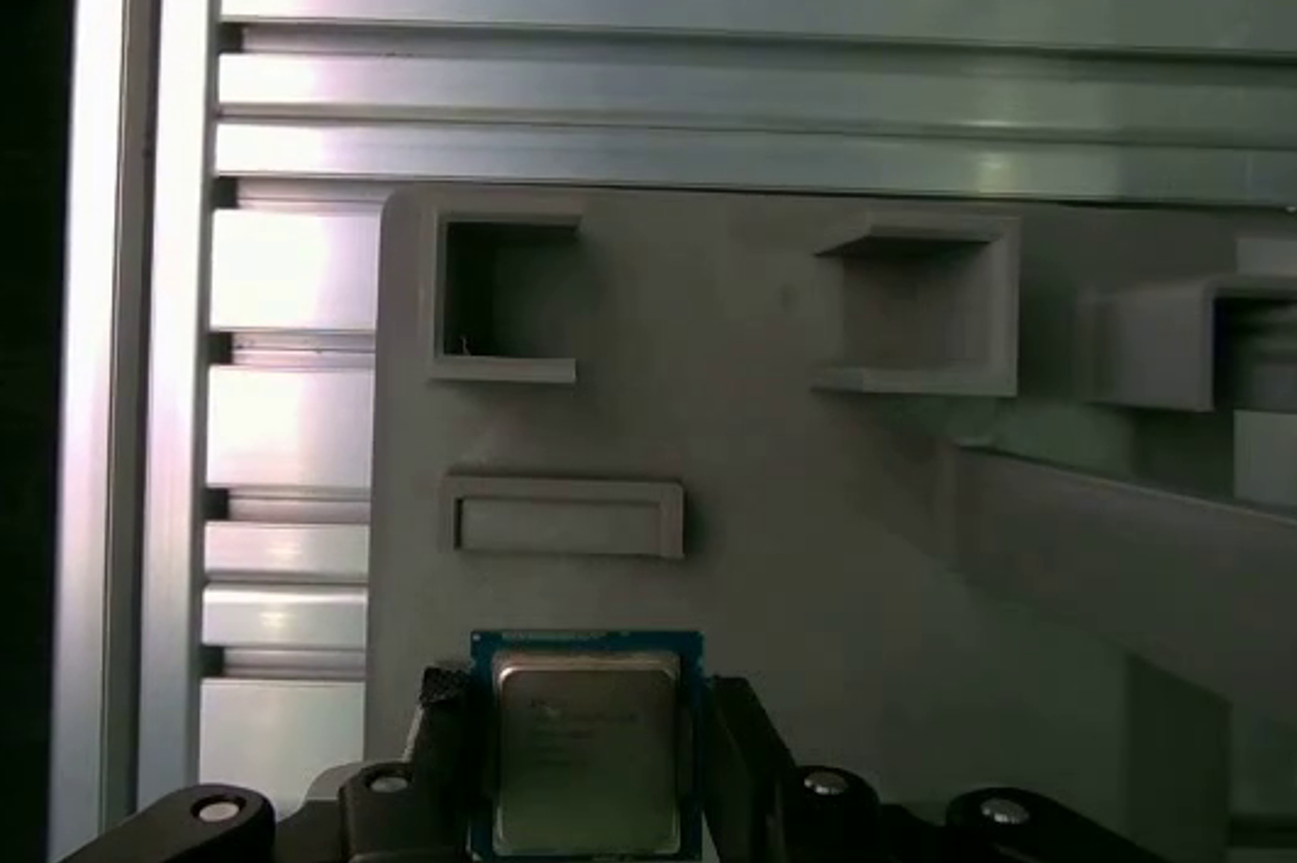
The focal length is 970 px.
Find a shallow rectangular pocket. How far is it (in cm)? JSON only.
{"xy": [569, 515], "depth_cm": 23.0}
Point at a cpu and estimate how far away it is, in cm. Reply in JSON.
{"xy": [586, 754], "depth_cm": 14.8}
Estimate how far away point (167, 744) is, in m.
0.24
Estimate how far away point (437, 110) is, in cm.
24.8
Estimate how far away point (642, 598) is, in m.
0.24
